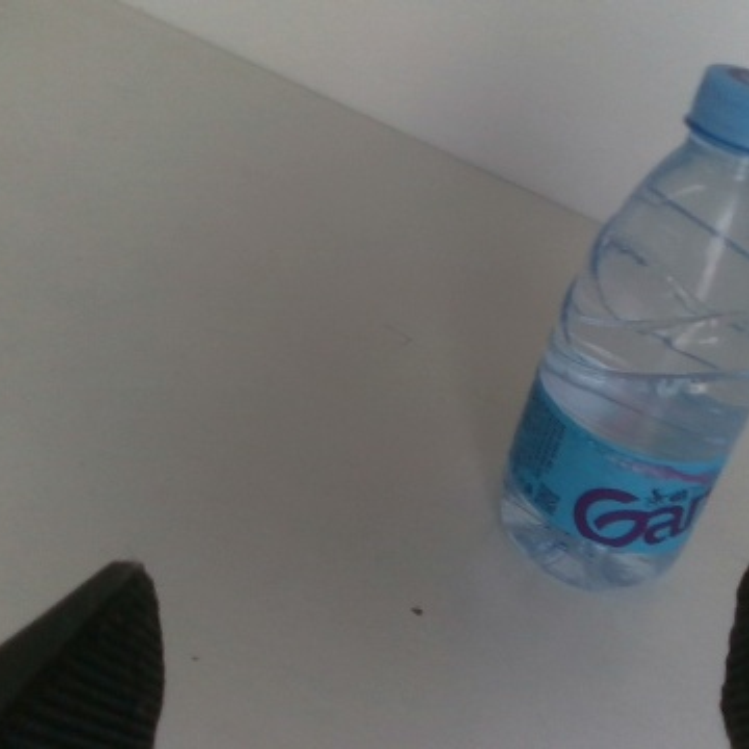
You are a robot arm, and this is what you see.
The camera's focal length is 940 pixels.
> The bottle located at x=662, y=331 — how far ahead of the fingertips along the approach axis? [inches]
5.9 in
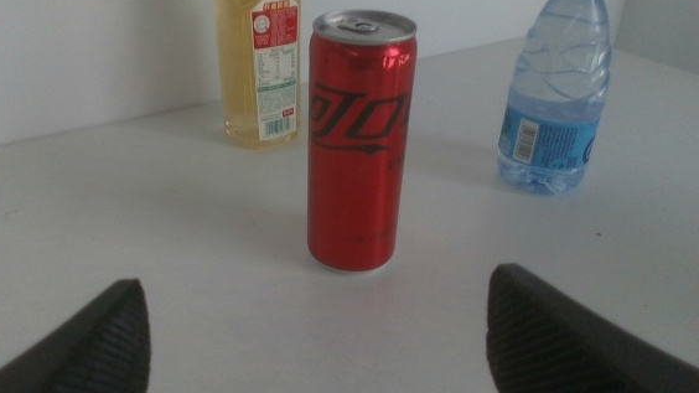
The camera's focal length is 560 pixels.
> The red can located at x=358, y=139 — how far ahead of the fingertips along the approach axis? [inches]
7.0 in
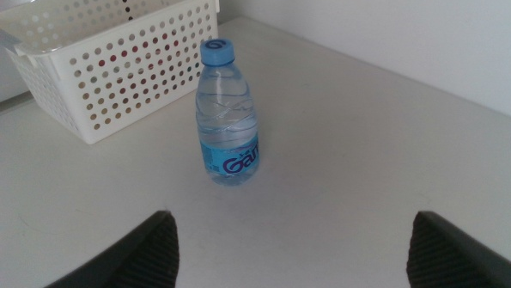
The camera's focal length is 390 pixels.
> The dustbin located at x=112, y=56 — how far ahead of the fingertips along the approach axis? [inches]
14.8 in
